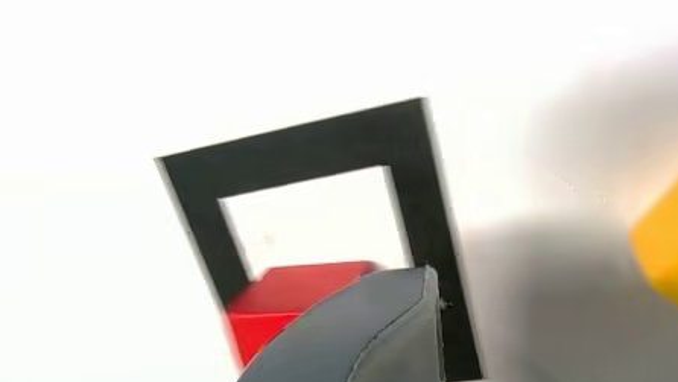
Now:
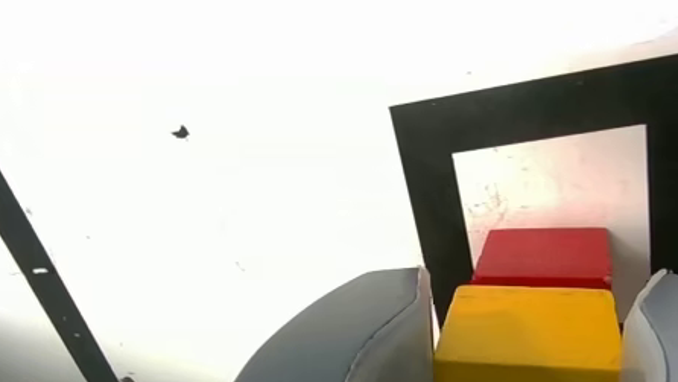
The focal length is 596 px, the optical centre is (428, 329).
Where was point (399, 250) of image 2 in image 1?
[191, 289]
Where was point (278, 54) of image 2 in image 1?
[49, 113]
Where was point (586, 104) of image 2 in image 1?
[327, 149]
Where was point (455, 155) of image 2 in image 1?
[221, 200]
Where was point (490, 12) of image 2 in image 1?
[228, 72]
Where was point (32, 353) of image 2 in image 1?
out of view
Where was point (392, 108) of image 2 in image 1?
[161, 159]
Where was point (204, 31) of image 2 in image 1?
out of view
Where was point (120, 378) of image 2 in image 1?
out of view
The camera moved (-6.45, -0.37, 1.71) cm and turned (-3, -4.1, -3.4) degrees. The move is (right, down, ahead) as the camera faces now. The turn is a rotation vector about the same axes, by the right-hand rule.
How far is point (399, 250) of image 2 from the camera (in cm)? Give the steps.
Same point in image 1: (191, 289)
Lens distortion: small
Corrected for the turn = (191, 289) rotated by (3, 4.1, 3.4) degrees = (242, 246)
Parallax in x = 242 − 399 = -157 px
Pixels from centre = 242 − 428 = -186 px
Depth = (focal length × move right − pixels from centre × move ahead) / parallax = (596 × (-6.45) − (-186) × 1.71) / (-157) = (-3844.2 − (-318.06)) / (-157) = -3526.14 / (-157) = 22.5 cm
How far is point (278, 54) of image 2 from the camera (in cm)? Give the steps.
Same point in image 1: (49, 113)
Lens distortion: small
Corrected for the turn = (49, 113) rotated by (3, 4.1, 3.4) degrees = (113, 66)
Parallax in x = 113 − 278 = -165 px
Pixels from centre = 113 − 428 = -315 px
Depth = (focal length × move right − pixels from centre × move ahead) / parallax = (596 × (-6.45) − (-315) × 1.71) / (-165) = (-3844.2 − (-538.65)) / (-165) = -3305.55 / (-165) = 20.0 cm
